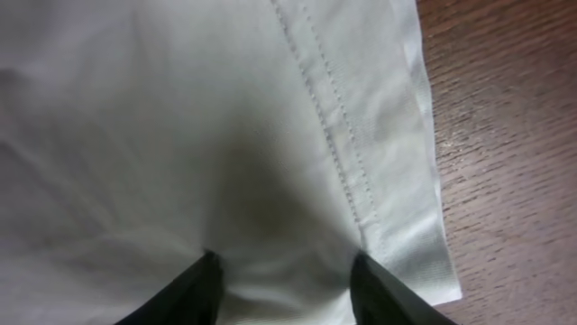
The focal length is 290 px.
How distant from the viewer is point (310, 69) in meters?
0.078

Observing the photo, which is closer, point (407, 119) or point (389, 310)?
point (389, 310)

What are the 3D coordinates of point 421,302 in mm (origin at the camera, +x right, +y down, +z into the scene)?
(29, 30, 63)

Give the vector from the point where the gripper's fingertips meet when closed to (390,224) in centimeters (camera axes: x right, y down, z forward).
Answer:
(3.5, -1.4, 0.1)

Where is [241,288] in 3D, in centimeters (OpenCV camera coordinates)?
(-1.5, 4.4, 10.0)

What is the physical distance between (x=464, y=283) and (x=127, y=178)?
0.122m

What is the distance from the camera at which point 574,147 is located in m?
0.091

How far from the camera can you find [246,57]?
0.076 m

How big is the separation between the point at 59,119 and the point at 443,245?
0.125 metres

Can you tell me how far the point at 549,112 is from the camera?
0.285 feet

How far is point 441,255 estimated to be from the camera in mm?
103

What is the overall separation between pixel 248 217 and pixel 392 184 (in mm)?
46

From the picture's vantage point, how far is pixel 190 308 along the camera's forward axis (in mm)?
67

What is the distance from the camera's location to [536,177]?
0.094m

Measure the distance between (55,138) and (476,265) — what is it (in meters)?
0.143

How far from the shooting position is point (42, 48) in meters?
0.072

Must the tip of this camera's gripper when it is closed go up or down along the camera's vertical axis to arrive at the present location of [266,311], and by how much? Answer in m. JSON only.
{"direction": "down", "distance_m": 0.019}

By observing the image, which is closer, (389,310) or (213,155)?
(389,310)

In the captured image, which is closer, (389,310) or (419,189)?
(389,310)

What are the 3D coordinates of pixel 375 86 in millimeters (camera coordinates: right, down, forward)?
(25, -21, 81)

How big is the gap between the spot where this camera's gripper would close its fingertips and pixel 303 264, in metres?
0.007

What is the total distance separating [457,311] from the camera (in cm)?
11.3

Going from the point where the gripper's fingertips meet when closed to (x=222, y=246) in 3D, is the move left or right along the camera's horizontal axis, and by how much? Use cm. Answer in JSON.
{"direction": "left", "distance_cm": 2.0}

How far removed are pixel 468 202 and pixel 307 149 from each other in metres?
0.058
